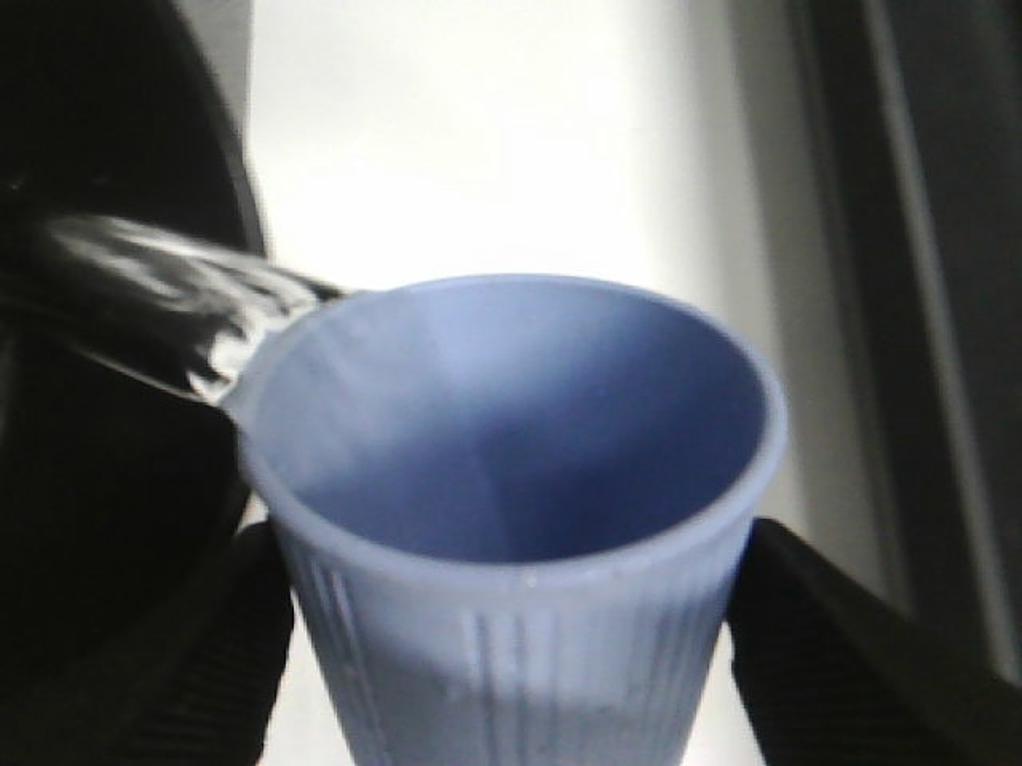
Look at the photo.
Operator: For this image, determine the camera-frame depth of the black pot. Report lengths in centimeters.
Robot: 19.6
